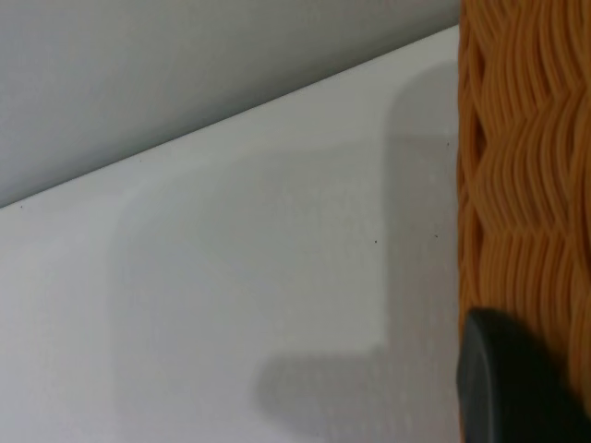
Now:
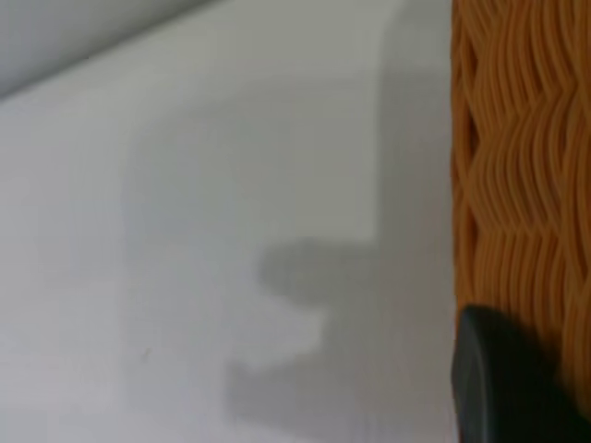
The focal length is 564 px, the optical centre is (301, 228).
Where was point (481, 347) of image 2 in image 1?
on the gripper
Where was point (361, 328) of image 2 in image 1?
out of view
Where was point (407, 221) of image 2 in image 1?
[416, 351]
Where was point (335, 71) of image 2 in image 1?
[340, 184]
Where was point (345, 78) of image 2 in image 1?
[350, 192]
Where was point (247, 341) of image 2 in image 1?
out of view
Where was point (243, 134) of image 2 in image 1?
[239, 244]
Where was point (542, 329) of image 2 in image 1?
on the gripper
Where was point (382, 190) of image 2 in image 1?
[388, 313]
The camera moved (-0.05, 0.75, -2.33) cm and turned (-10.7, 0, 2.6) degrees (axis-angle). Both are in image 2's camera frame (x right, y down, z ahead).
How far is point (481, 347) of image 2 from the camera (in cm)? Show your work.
Same point in image 1: it moves with the camera, so can't triangulate
Depth by eye ≈ 11.0 cm
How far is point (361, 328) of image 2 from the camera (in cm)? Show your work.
Same point in image 1: out of view, so can't triangulate
Depth by eye ≈ 25.8 cm
